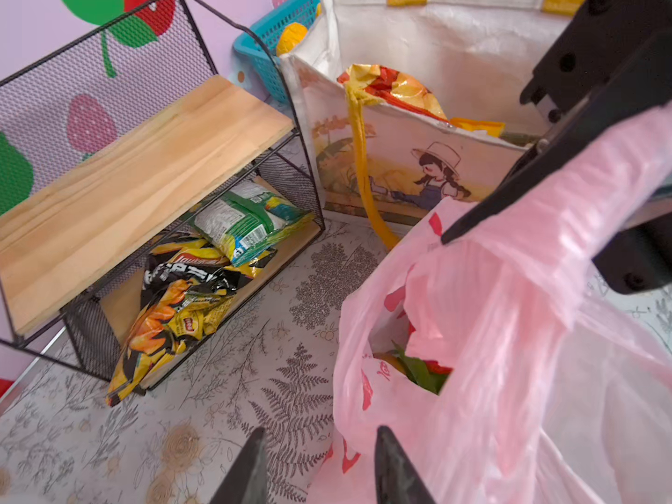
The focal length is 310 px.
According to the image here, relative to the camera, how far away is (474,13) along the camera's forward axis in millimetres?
320

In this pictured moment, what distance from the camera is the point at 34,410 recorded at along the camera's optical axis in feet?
1.200

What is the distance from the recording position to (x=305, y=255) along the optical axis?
434 millimetres

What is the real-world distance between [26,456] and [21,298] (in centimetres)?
23.1

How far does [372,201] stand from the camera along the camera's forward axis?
1.091 ft

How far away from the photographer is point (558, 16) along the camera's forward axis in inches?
11.67

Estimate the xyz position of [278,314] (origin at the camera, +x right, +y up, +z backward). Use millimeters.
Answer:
(-74, -75, -393)

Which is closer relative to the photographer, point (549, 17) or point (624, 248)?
point (624, 248)

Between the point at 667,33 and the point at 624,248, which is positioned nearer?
the point at 667,33

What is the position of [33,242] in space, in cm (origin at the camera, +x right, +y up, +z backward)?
(-27.7, 0.9, -27.6)

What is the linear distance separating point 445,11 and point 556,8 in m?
0.094

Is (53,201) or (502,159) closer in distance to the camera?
(502,159)

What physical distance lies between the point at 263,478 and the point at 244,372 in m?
0.302

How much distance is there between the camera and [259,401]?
0.342m

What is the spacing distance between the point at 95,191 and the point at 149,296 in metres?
0.117

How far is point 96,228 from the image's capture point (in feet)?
0.898

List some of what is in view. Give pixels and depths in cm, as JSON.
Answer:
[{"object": "red-orange snack packet", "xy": [393, 90], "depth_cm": 33.3}, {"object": "white tote", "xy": [398, 147], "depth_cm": 30.5}]

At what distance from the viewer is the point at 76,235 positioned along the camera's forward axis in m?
0.273
